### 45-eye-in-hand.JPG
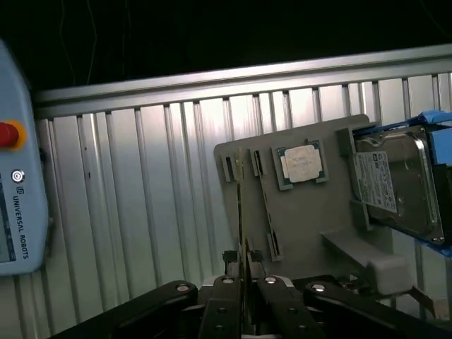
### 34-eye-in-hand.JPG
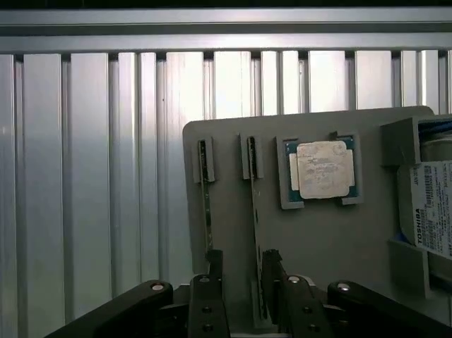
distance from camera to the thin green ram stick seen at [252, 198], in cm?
21.3
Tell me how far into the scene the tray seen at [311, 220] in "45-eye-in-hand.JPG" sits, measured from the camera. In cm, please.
36.8
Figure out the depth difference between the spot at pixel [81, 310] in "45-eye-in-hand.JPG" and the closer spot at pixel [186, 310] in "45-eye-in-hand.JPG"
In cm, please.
28.6
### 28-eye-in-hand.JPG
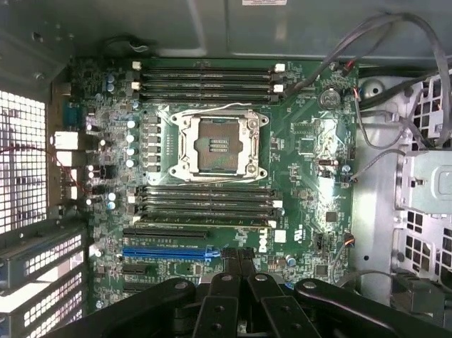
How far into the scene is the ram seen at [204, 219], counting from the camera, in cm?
30.1
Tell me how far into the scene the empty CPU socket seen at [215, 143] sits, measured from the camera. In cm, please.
29.6
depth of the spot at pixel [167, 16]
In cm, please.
21.7
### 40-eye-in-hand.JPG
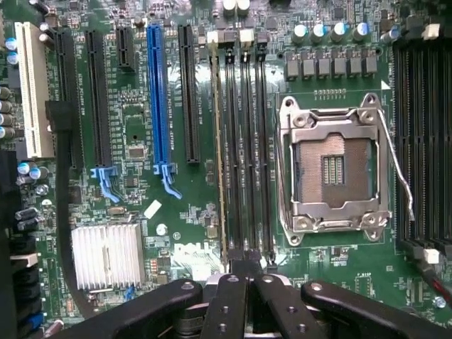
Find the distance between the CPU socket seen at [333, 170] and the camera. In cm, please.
19.2
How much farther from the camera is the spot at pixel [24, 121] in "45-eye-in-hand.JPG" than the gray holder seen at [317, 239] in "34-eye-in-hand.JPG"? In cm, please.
11.6
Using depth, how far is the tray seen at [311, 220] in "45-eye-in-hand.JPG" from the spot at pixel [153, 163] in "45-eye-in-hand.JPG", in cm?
22.5
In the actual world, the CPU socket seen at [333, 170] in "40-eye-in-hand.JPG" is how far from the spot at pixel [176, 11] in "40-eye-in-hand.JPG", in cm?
15.2
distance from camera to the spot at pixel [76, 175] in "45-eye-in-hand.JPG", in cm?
37.8
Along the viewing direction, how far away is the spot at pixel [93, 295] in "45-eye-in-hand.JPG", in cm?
38.0
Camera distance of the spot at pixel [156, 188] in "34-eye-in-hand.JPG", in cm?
23.0
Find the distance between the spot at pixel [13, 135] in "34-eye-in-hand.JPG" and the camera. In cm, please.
23.0
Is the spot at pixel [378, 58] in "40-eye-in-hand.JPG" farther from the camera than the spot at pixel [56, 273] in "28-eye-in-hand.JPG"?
Nope
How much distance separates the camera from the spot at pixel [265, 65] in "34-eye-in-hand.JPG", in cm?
23.2
